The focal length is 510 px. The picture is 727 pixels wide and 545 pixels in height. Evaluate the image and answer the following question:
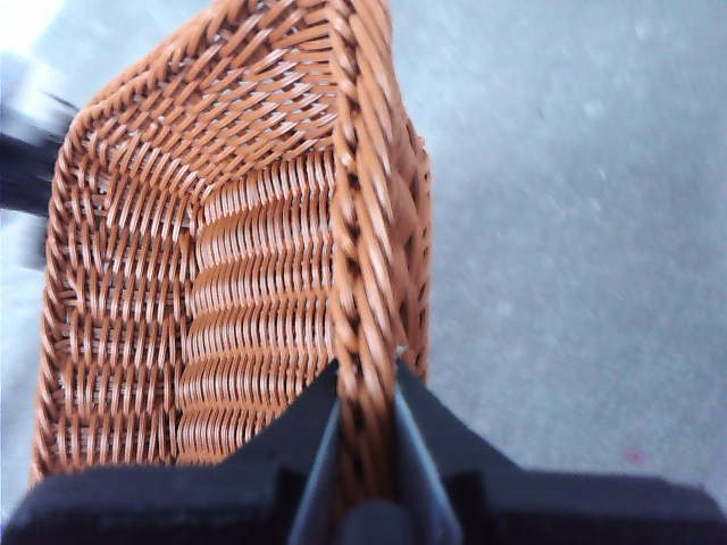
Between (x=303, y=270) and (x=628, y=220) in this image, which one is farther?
(x=628, y=220)

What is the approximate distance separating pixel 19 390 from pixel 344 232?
53.4cm

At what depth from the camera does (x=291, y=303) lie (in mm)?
226

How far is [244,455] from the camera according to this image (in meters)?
0.083

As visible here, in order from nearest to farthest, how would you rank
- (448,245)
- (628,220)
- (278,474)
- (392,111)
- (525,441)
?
(278,474) < (392,111) < (525,441) < (628,220) < (448,245)

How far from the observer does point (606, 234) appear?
368mm

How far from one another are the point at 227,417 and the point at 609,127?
0.347 meters

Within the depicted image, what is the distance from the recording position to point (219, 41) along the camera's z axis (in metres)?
0.194

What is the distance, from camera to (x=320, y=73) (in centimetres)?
20.2

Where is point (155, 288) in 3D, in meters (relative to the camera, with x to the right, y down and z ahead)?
(-0.116, 0.010, 0.273)

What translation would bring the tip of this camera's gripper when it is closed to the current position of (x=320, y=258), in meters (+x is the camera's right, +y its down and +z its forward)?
(-0.022, -0.031, 0.088)

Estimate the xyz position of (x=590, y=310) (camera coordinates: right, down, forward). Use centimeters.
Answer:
(15.0, 2.7, 35.4)

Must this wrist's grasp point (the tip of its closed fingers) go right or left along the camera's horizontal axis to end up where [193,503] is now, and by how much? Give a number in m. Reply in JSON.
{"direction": "left", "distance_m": 0.018}

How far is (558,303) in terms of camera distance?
1.191ft

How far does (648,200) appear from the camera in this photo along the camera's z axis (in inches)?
14.43

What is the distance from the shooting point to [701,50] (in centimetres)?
39.4

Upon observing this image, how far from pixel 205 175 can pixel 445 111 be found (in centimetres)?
25.7

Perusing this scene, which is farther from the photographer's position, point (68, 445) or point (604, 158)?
point (604, 158)

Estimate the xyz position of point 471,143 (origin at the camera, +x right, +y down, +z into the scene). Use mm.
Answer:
(85, -109, 437)

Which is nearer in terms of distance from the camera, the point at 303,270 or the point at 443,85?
the point at 303,270

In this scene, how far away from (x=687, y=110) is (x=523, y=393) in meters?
0.243

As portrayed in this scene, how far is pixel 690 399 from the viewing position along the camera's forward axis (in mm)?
315

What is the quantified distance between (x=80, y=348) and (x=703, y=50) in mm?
469

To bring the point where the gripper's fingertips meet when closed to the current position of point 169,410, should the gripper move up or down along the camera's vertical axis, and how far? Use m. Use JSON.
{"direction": "down", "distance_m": 0.045}

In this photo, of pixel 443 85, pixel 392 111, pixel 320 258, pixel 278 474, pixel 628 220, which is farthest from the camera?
pixel 443 85

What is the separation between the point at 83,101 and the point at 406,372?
707 mm

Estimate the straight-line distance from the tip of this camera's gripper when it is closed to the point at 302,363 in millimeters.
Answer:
86
